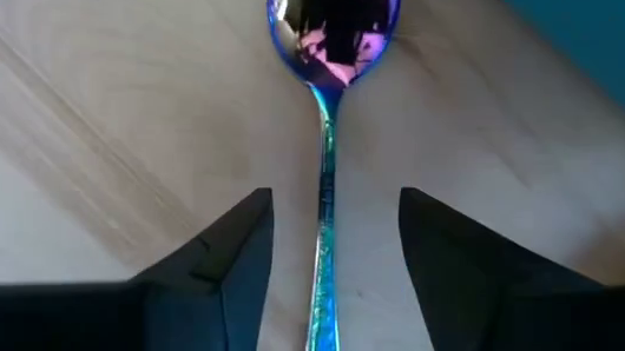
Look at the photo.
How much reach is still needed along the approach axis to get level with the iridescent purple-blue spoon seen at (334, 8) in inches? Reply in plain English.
0.4 inches ahead.
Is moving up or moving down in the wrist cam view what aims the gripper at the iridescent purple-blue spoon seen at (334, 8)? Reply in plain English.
Up in the wrist-cam view.
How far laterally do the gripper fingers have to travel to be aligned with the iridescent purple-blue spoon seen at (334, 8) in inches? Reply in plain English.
Looks like 0.1 inches to the left.
